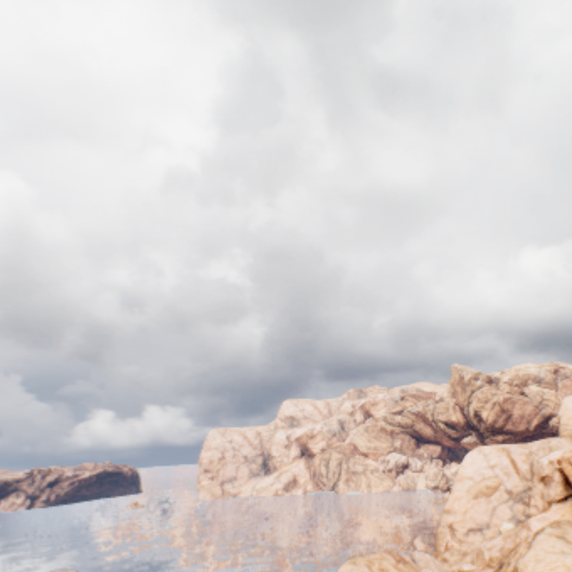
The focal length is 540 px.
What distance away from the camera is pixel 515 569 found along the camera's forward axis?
31.8 meters

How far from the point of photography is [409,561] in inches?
2275

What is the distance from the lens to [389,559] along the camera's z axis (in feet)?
182

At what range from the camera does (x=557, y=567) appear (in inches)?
1181

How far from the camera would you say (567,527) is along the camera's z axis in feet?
111
